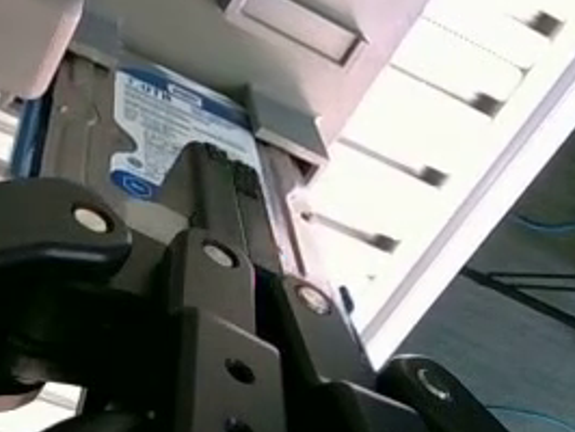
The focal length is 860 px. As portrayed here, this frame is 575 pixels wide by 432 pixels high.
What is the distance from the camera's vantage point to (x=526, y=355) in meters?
1.659

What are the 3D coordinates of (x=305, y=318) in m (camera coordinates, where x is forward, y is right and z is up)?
(0.120, 0.002, -0.014)

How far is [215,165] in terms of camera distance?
15.7cm

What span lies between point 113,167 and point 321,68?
137 mm

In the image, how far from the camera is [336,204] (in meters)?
0.409

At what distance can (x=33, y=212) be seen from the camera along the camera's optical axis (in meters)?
0.104

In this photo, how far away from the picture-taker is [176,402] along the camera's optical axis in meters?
0.084

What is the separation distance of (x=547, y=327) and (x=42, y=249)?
162.1 centimetres

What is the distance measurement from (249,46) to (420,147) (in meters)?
0.097

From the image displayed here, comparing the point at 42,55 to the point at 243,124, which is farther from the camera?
the point at 243,124

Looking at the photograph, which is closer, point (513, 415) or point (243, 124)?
point (243, 124)

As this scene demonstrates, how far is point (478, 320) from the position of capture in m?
1.598

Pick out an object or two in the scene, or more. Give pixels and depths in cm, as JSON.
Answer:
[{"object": "disk", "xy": [163, 128], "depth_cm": 29.3}]

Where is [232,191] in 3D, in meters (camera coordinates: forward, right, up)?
(0.151, -0.010, 0.004)

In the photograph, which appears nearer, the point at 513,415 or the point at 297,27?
the point at 297,27

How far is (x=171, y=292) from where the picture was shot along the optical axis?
0.350 feet

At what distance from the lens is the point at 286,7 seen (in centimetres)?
34.0
